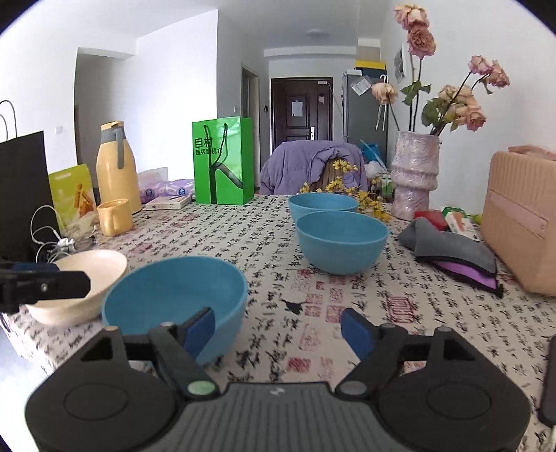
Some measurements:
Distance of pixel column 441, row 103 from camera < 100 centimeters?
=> yes
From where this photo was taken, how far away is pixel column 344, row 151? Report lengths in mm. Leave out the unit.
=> 1210
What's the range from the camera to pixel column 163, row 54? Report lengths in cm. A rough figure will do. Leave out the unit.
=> 233
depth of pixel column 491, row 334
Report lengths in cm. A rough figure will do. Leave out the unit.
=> 23
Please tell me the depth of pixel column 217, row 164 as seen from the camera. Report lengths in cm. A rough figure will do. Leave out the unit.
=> 73
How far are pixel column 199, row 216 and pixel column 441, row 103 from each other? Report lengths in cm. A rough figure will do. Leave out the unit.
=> 70
